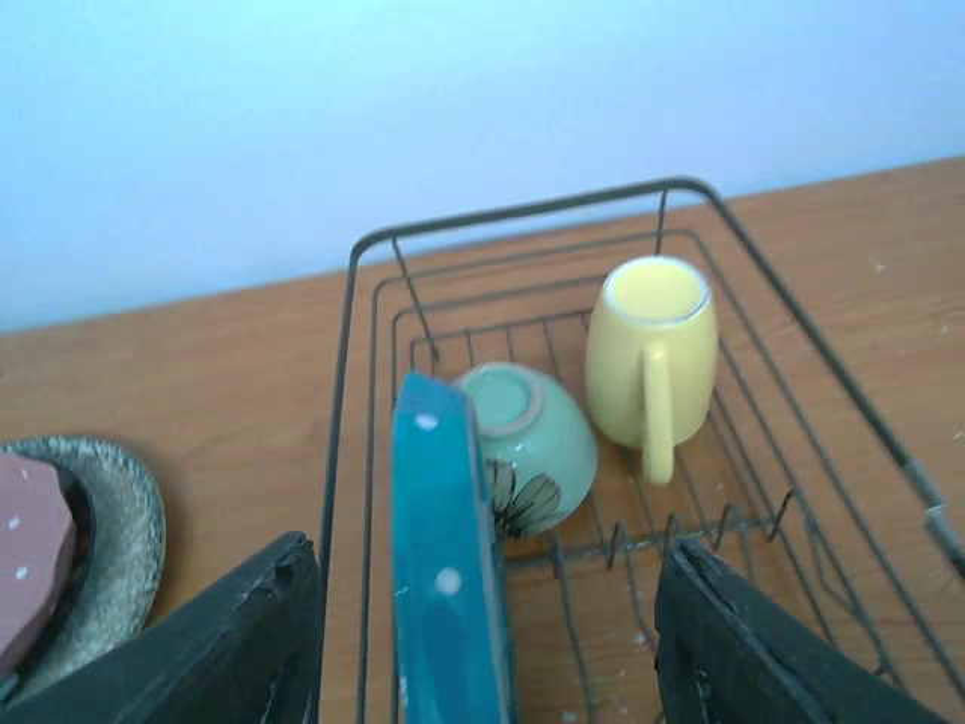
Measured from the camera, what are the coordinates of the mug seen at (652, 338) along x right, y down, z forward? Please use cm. (9.2, -1.1, 32.0)
